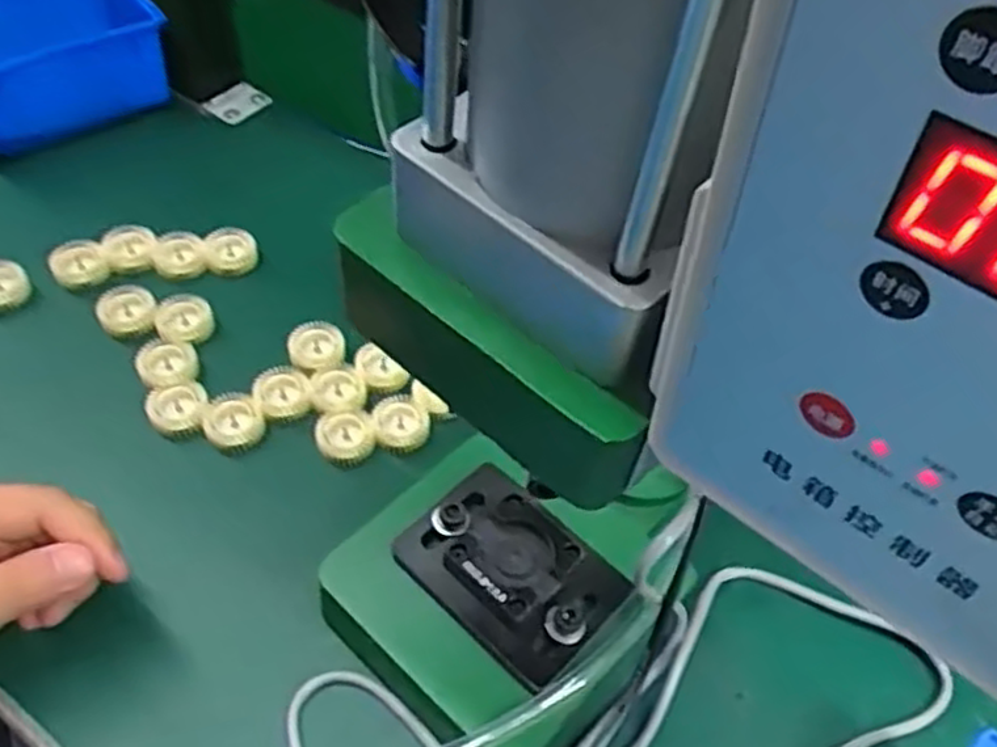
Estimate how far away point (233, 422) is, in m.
0.482
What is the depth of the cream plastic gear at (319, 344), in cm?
51.8
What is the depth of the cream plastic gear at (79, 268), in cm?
54.4
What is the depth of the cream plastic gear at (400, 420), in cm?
49.8
